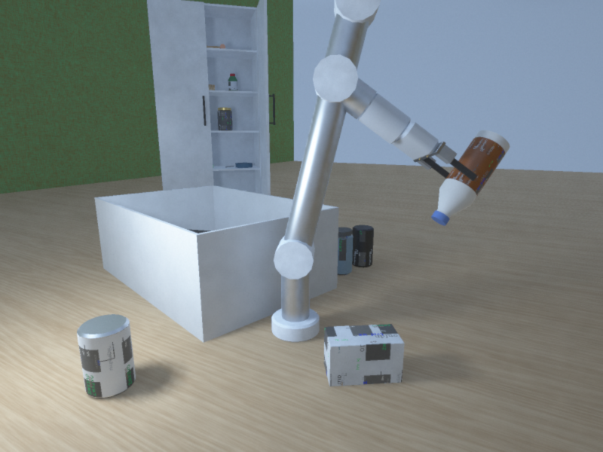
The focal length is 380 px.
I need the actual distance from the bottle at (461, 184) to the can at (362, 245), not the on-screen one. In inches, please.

20.2

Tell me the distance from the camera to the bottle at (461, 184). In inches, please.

26.6

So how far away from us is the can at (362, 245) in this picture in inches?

45.8

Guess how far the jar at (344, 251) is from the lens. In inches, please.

43.1

